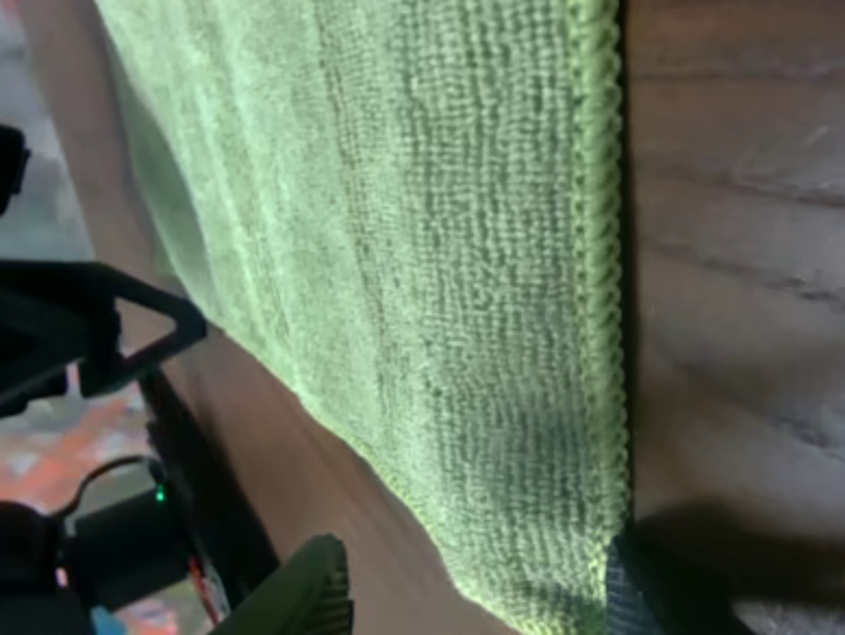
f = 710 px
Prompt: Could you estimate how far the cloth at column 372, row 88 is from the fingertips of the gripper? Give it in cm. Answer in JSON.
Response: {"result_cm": 7}

